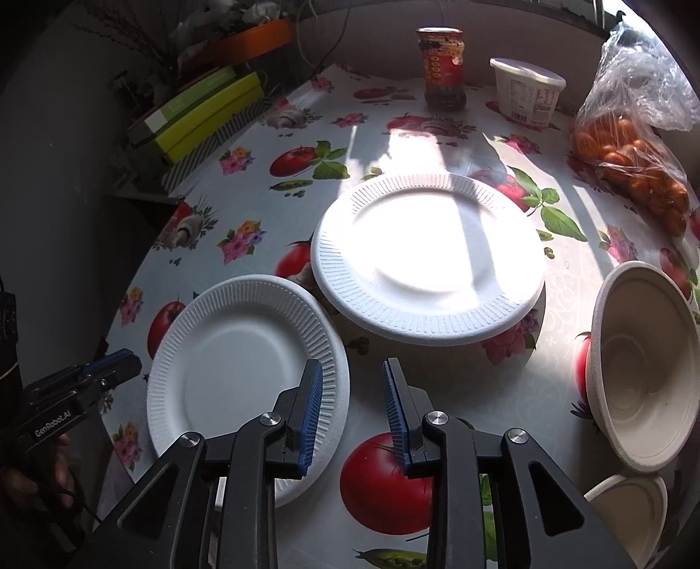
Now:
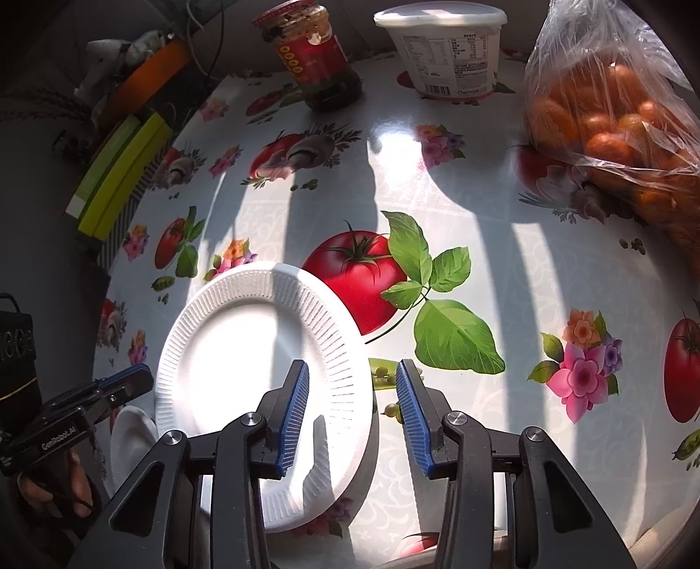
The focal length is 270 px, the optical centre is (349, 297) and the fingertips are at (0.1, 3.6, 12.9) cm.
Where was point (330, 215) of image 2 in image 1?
[474, 161]
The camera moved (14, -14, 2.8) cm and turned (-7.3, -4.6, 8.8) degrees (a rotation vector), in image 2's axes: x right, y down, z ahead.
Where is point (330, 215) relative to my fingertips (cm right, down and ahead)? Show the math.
Match in image 1: (474, 161)
Lens distortion: too large to triangulate
Estimated depth ≈ 18.2 cm
Right of the camera ≈ -1.3 cm
Down from the camera ≈ -5.7 cm
From the fingertips = (right, down, depth) - fingertips = (-1.3, -5.7, 18.2) - (0.1, 3.6, 12.9) = (-1.4, -9.3, 5.3) cm
Between the fingers? no
